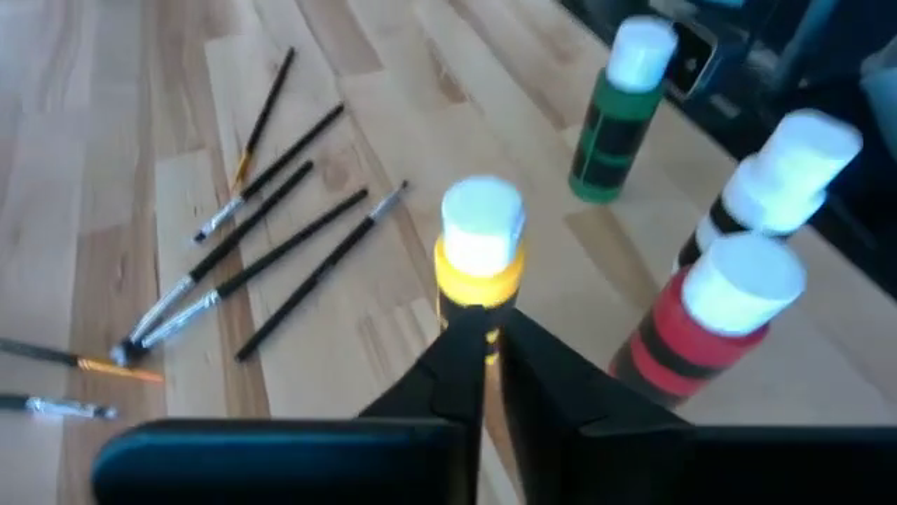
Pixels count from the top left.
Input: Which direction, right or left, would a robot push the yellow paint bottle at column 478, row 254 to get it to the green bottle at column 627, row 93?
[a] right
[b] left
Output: a
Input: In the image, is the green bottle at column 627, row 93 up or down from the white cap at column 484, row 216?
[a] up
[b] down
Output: a
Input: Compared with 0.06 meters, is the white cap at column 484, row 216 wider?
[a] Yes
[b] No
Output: b
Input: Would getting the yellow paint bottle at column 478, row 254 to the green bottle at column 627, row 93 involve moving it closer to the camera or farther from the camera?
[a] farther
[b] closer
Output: a
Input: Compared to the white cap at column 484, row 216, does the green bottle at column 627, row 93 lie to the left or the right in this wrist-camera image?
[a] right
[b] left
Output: a
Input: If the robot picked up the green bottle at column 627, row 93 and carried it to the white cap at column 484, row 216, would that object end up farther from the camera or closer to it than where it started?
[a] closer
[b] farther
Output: a
